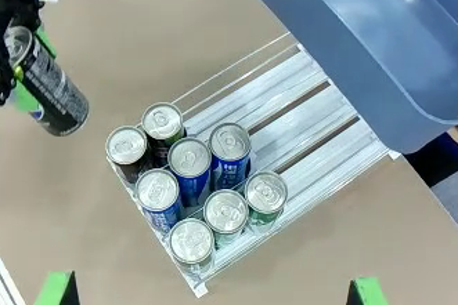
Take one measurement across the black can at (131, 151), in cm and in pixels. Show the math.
Actual size: about 4.8 cm
Opposite edges: (115, 163), (146, 140)
Apparent size = sqrt((146 - 115)^2 + (163 - 140)^2) = 39 px
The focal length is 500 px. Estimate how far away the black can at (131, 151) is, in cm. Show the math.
Distance from the camera = focal length * actual size / apparent size = 500 * 4.8 / 39 = 61.5 cm
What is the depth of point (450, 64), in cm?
51.9
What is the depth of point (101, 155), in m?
0.75
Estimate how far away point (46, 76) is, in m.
0.43
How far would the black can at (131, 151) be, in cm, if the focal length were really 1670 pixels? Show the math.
Distance from the camera = focal length * actual size / apparent size = 1670 * 4.8 / 39 = 205.5 cm
